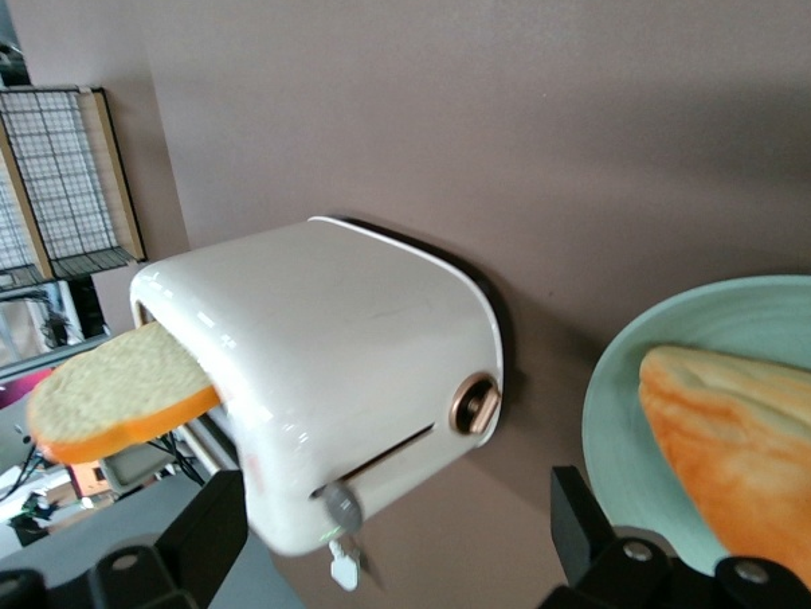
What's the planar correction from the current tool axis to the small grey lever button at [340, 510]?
Left: 32 mm, down: 53 mm.
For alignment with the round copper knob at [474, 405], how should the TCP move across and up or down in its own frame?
Right: 31 mm, down: 32 mm.
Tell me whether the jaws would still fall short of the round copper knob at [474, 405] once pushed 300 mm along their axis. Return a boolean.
False
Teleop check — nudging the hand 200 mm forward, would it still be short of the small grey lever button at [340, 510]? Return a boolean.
False
